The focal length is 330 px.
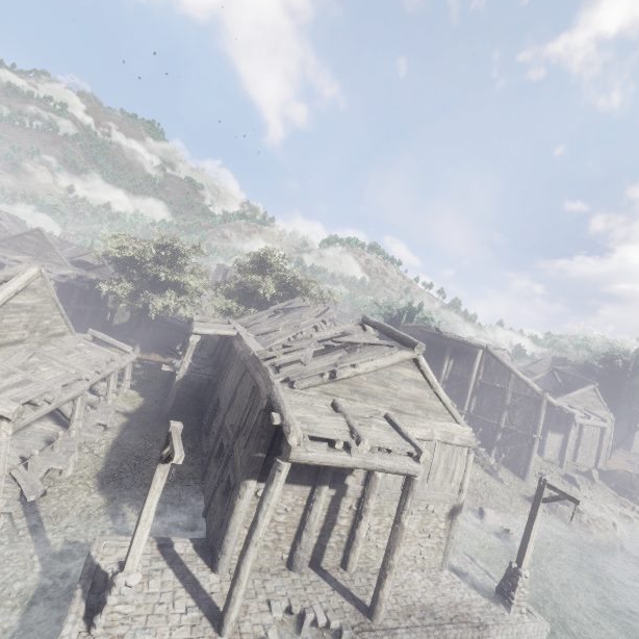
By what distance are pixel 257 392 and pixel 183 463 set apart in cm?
761

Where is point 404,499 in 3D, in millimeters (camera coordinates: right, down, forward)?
(2641, 5634, 10339)

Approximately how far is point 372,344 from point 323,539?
283 inches

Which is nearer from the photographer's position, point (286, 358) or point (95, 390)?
point (286, 358)

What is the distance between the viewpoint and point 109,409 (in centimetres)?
1690

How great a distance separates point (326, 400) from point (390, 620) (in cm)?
707

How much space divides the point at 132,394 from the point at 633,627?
27.0 meters

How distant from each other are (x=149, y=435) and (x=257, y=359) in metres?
8.39

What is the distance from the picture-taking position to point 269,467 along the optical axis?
424 inches

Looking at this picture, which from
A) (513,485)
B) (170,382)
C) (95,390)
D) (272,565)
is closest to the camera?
(272,565)

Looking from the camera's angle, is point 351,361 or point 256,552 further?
point 351,361

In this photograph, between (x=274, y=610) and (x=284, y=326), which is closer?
(x=274, y=610)

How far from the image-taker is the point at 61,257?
111 ft

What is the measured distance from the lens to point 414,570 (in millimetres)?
13229

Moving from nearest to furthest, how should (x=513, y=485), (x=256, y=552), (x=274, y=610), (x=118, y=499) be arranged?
(x=256, y=552), (x=274, y=610), (x=118, y=499), (x=513, y=485)

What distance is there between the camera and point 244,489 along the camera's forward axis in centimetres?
1018

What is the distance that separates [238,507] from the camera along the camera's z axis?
10.1 m

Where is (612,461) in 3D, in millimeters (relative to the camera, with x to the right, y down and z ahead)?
(33297, 16275, 37902)

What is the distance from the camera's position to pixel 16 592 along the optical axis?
8.98 meters

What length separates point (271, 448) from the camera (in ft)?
35.2

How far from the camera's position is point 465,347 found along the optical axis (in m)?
27.4

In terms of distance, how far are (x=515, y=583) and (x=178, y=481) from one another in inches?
570

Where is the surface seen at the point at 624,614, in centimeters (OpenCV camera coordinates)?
(1419, 1377, 1541)
